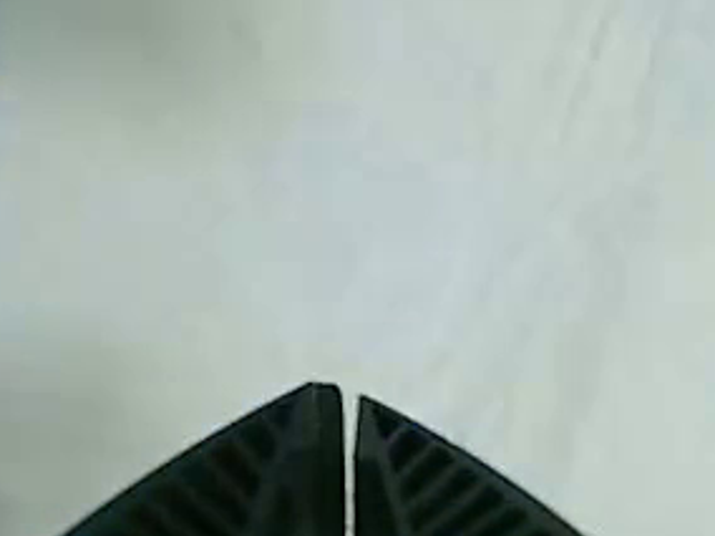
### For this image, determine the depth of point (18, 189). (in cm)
Approximately 17.0cm.

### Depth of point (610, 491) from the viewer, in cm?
Approximately 18.7cm.

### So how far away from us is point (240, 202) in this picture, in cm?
Approximately 17.1cm.

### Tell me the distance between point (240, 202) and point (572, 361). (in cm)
Approximately 5.8cm.

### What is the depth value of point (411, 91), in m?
Approximately 0.165m.

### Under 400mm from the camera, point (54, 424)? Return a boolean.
True

